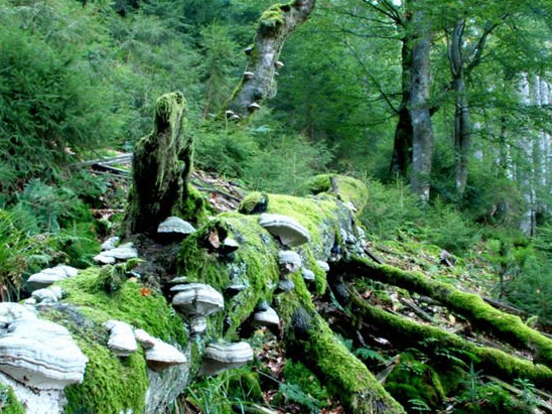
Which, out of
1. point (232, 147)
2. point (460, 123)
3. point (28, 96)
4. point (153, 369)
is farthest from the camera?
point (460, 123)

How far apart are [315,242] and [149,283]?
2.24 m

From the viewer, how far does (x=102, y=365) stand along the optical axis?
2.00 m

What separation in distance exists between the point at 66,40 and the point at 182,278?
5.64 m

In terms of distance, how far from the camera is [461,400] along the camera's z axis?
4871 millimetres

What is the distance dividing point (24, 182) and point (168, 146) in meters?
3.04

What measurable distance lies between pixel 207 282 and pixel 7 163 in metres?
3.51

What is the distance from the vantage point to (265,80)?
1234 centimetres

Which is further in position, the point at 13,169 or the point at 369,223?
the point at 369,223

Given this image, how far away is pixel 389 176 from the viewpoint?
16996mm

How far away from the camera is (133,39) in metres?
14.2

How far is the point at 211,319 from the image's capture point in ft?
9.69

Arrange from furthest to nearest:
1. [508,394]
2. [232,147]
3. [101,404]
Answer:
[232,147] > [508,394] > [101,404]

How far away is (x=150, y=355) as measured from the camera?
2.20m

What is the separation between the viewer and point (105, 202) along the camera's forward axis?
20.4 feet

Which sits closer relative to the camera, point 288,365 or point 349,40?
point 288,365

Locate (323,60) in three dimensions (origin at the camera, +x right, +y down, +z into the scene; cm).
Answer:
(141, -433, 1765)

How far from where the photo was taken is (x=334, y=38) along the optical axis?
17224 millimetres

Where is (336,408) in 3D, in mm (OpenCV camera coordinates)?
(498, 1649, 4559)

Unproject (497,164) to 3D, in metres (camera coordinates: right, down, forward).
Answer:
(6.95, -1.28, 18.48)

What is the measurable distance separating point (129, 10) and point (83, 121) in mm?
13837

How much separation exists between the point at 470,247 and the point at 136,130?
6.72 meters

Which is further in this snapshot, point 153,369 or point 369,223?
point 369,223
